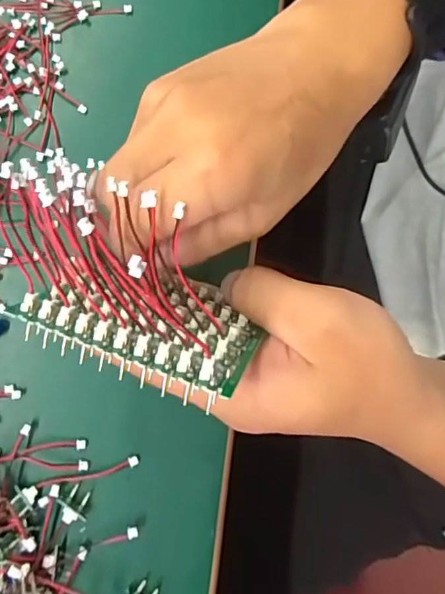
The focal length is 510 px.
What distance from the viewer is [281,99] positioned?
172 millimetres

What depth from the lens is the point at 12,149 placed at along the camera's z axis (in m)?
0.27

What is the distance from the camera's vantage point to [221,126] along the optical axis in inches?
6.28

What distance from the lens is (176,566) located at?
0.29 m

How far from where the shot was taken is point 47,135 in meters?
0.27

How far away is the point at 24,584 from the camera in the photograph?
26.8cm

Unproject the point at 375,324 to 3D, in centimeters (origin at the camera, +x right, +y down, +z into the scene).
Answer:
(5.7, 0.6, 21.2)

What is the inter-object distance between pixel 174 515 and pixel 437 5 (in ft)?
0.90

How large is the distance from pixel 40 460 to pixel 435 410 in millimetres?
186

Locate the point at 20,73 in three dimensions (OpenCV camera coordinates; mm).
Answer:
(-119, -132, 266)

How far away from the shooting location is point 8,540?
271 millimetres

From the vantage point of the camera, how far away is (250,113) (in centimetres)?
16.5

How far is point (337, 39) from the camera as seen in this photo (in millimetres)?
189

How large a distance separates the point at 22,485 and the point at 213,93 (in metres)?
0.22

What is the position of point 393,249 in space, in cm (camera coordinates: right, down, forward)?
(12.8, -4.3, 41.2)

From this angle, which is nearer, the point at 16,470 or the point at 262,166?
the point at 262,166

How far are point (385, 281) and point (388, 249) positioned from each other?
2.4 centimetres

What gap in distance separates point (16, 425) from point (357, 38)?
0.25m

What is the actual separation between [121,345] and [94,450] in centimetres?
13.2

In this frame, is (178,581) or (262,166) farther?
(178,581)
